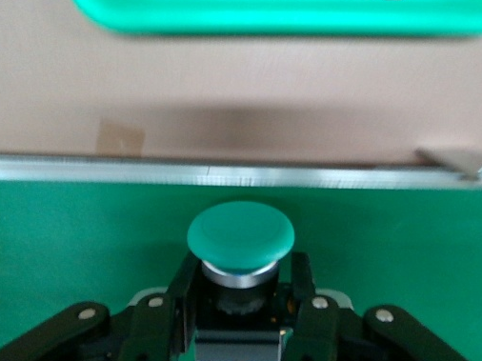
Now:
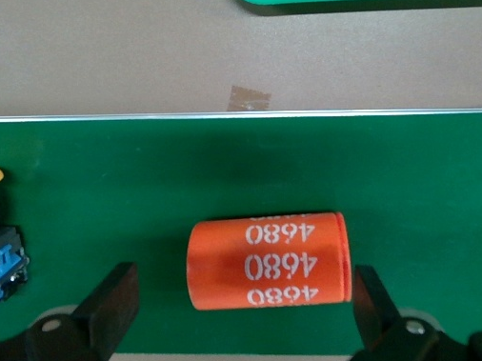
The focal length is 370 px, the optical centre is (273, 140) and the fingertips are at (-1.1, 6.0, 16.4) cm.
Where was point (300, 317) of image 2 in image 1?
out of view
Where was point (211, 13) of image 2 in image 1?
[71, 35]
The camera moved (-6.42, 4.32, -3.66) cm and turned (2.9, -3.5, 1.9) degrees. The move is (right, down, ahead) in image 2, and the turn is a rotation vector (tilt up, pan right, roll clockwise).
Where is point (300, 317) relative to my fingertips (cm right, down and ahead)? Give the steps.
Match in image 1: out of view, so can't triangulate
Estimated depth ≈ 22.2 cm
Right of the camera = (x - centre x) * depth / focal length = (300 - 273) * 22.2 / 370 = 1.6 cm
Down from the camera = (y - centre y) * depth / focal length = (317 - 140) * 22.2 / 370 = 10.6 cm
Offset = (right, down, depth) - fingertips = (1.6, 10.6, 22.2) - (-1.1, 6.0, 16.4) = (2.7, 4.6, 5.8) cm
Would the fingertips close on that exact spot? no
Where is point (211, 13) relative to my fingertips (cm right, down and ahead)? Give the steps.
Match in image 1: (71, 35)
Lens distortion: small
With the camera's turn undone = (71, 35) rotated by (-2.9, 3.5, -1.9) degrees = (99, 64)
Parallax in x = 99 - 211 = -112 px
Pixels from centre = 99 - 273 = -174 px
Depth = (focal length * move right - pixels from centre * move ahead) / parallax = (370 * (-6.42) - (-174) * (-3.66)) / (-112) = (-2375.4 - 636.84) / (-112) = -3012.24 / (-112) = 26.9 cm
Right of the camera = (x - centre x) * depth / focal length = (211 - 273) * 26.9 / 370 = -4.5 cm
Down from the camera = (y - centre y) * depth / focal length = (13 - 140) * 26.9 / 370 = -9.2 cm
Offset = (right, down, depth) - fingertips = (-4.5, -9.2, 26.9) - (-1.1, 6.0, 16.4) = (-3.4, -15.2, 10.5) cm
Would the fingertips close on that exact spot? no
